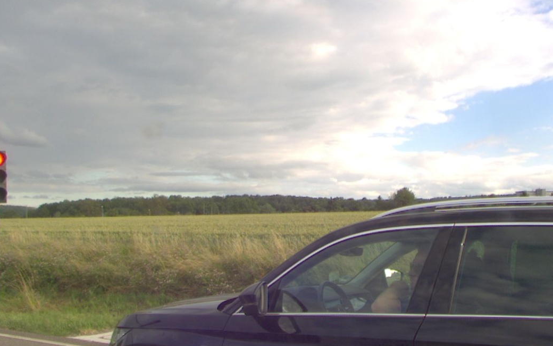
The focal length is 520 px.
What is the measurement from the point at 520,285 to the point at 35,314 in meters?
9.98

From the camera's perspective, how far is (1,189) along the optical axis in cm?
1145

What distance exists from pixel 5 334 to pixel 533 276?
28.0 feet

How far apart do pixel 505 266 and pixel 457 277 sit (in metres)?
0.21

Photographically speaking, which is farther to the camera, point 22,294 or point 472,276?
point 22,294

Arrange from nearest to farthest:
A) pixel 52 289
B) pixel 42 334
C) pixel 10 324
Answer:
pixel 42 334 → pixel 10 324 → pixel 52 289

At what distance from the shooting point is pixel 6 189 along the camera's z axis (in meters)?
11.5

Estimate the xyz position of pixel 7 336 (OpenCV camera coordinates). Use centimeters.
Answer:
(-425, 250, 804)

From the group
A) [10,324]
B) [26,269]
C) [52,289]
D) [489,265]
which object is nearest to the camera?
[489,265]

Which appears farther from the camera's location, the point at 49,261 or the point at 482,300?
the point at 49,261

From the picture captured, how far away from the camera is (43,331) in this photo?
28.2ft

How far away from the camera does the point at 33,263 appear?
15.4m

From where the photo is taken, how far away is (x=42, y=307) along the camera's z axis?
1209 cm

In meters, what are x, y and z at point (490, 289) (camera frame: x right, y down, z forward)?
(0.98, 0.51, 2.34)

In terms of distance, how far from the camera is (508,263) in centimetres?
227

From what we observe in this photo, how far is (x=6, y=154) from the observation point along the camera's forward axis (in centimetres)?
1143

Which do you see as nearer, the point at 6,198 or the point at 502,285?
the point at 502,285

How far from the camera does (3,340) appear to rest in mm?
7816

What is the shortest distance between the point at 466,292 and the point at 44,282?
48.9 ft

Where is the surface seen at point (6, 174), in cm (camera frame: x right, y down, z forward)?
(-591, 7, 1150)

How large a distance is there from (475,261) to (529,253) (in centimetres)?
23

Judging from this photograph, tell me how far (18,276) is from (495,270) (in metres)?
16.5

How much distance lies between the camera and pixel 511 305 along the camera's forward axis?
249 centimetres
